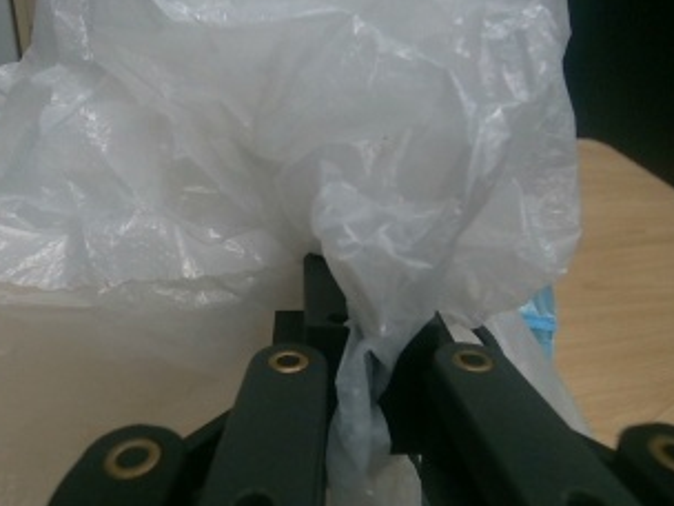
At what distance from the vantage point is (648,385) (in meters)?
0.30

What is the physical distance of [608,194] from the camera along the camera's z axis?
0.52 meters

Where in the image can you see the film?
(273, 191)

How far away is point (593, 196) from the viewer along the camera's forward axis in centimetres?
50.1

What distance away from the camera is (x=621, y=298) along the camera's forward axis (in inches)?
14.58

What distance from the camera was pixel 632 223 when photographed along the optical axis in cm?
47.7

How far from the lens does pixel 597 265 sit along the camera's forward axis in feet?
1.31

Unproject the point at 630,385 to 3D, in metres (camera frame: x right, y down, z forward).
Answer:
(0.175, 0.079, 0.300)

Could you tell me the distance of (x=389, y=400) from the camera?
0.273 ft

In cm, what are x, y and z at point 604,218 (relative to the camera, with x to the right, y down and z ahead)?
(24.8, -3.2, 46.8)

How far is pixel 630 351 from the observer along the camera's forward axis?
1.062ft

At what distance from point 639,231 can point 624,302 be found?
0.13m
